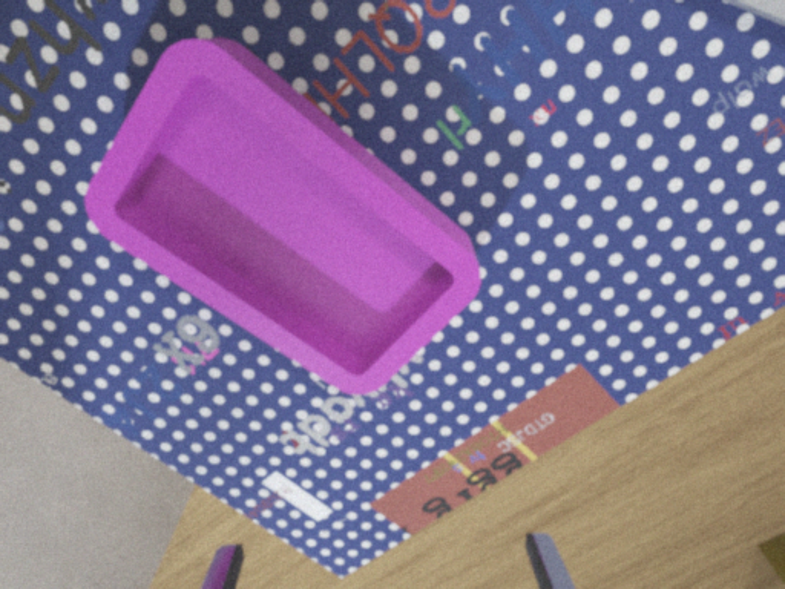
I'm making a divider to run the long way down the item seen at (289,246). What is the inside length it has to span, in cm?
About 10 cm.
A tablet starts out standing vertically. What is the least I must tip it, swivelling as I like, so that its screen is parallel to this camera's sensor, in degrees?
About 63°.
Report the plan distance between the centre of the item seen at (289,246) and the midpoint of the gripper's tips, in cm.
About 6 cm.
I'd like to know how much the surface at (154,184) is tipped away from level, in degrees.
About 0°.
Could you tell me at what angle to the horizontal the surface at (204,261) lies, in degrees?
About 88°.
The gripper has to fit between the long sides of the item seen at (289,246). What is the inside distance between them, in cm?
About 5 cm.
